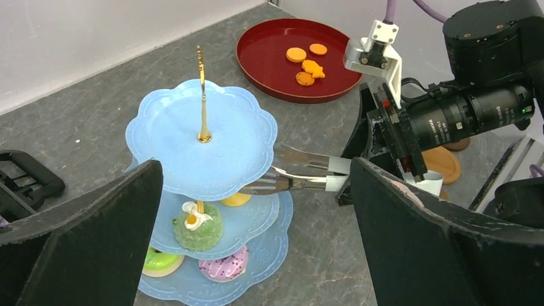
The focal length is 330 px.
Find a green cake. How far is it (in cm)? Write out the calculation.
Location: (199, 240)
Opposite edges: (176, 237), (222, 221)
Size in pixels = √((222 − 176)² + (237 − 221)²) = 49 px
Physical size ≈ 5.5 cm
Distance = focal length × physical size ÷ size in pixels = 330 × 5.5 ÷ 49 = 37.0 cm
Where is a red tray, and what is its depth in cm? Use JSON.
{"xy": [276, 35], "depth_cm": 84.0}
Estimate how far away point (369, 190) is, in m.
0.12
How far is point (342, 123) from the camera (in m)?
0.66
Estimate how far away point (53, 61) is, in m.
0.64
